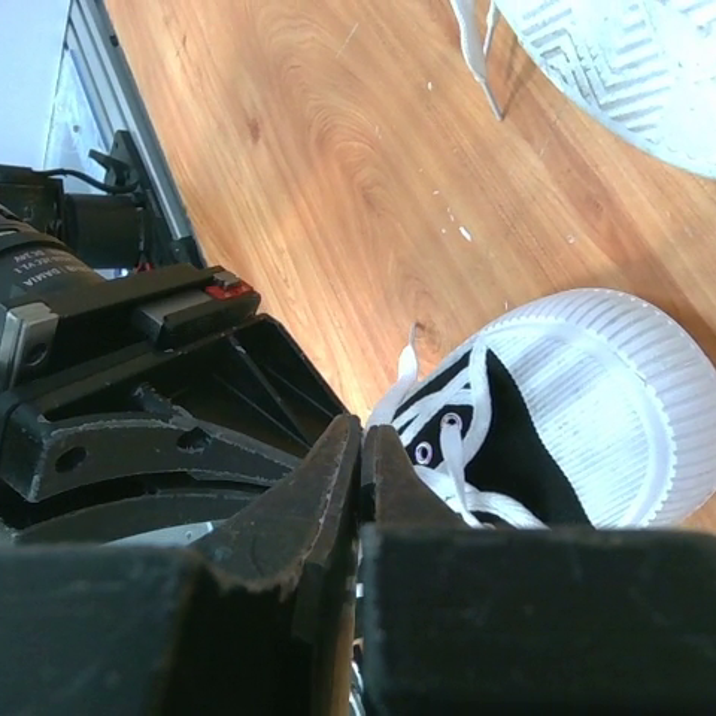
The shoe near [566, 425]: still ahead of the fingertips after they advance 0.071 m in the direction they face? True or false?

False.

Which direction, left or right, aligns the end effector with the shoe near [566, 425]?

right

